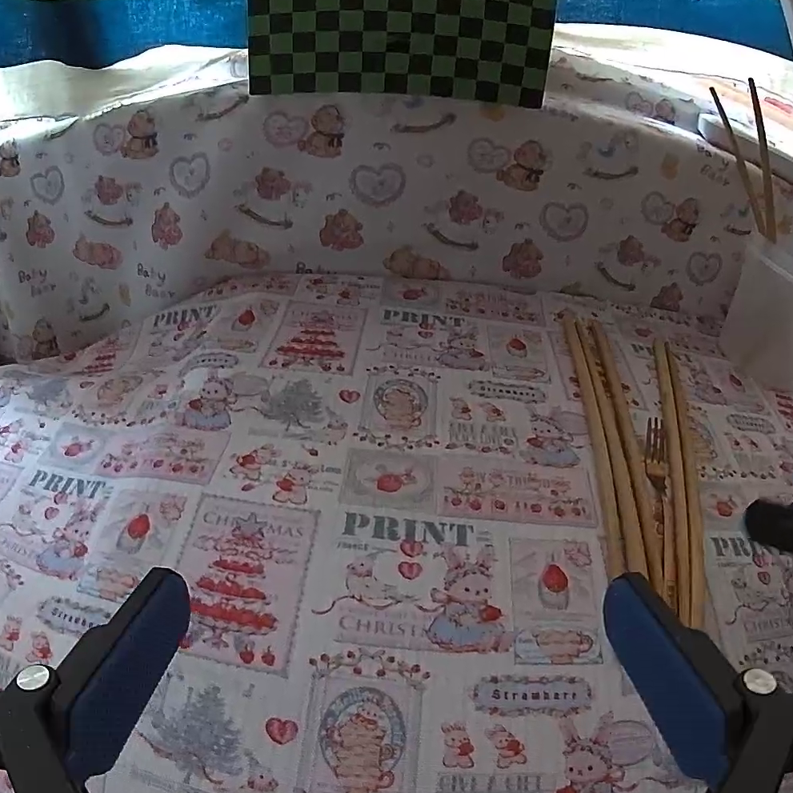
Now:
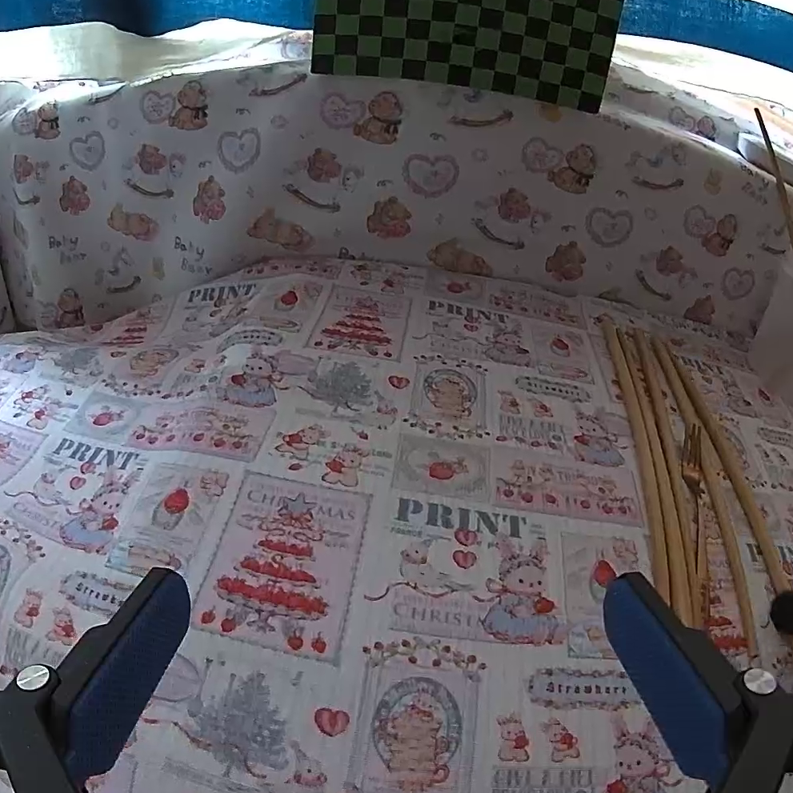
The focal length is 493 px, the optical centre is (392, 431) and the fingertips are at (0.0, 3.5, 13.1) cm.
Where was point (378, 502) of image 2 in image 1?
[326, 518]
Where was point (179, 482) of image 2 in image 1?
[141, 507]
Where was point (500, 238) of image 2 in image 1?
[453, 241]
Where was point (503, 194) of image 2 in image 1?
[453, 197]
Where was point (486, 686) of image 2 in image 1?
[430, 694]
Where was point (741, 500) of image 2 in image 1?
[706, 492]
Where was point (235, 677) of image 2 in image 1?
[193, 690]
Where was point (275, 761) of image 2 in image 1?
[230, 768]
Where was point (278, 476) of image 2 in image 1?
[232, 497]
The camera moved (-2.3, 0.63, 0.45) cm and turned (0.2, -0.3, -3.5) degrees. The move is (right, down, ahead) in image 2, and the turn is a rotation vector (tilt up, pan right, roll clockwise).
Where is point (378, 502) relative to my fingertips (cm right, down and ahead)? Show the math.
In image 1: (326, 518)
Lens distortion: small
Without the rotation = (326, 518) rotated by (-0.2, 0.3, 3.5) degrees = (323, 516)
Parallax in x = 323 - 378 = -55 px
Pixels from centre = 323 - 392 = -69 px
Depth = (focal length × move right - pixels from centre × move ahead) / parallax = (493 × (-2.3) - (-69) × 0.45) / (-55) = (-1133.9 - (-31.05)) / (-55) = -1102.85 / (-55) = 20.1 cm
Right of the camera = (x - centre x) × depth / focal length = (378 - 392) × 20.1 / 493 = -0.6 cm
Down from the camera = (y - centre y) × depth / focal length = (502 - 431) × 20.1 / 493 = 2.9 cm
Offset = (right, down, depth) - fingertips = (-0.6, 2.9, 20.1) - (0.0, 3.5, 13.1) = (-0.6, -0.6, 7.0) cm
Is that point where the fingertips would close? no
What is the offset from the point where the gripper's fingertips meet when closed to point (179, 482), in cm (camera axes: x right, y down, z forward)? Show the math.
In image 1: (141, 507)
Lens distortion: too large to triangulate
Depth by eye ≈ 19.3 cm
Right of the camera ≈ -8.9 cm
Down from the camera ≈ 2.1 cm
Offset = (right, down, depth) - fingertips = (-8.9, 2.1, 19.3) - (0.0, 3.5, 13.1) = (-8.9, -1.4, 6.2) cm
Is that point where the fingertips would close? no
